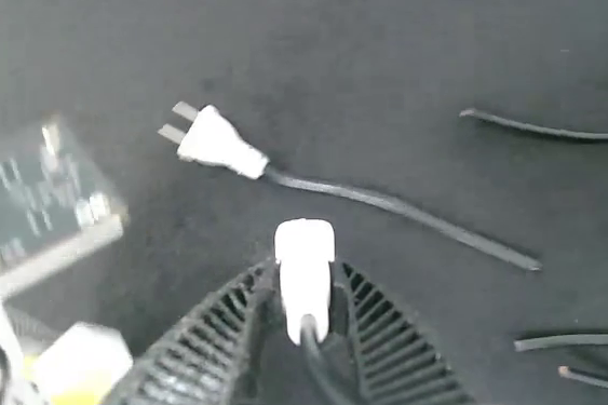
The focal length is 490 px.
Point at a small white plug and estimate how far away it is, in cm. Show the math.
Position in the image: (306, 241)
Edge pixels: (280, 282), (330, 282)
Span in pixels = 330 − 280 = 50 px
True span ≈ 1.3 cm
Distance from the camera = focal length × true span / span in pixels = 490 × 1.3 / 50 = 12.7 cm
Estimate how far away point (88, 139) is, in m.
0.25
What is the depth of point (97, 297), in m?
0.24
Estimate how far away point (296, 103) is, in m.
0.23
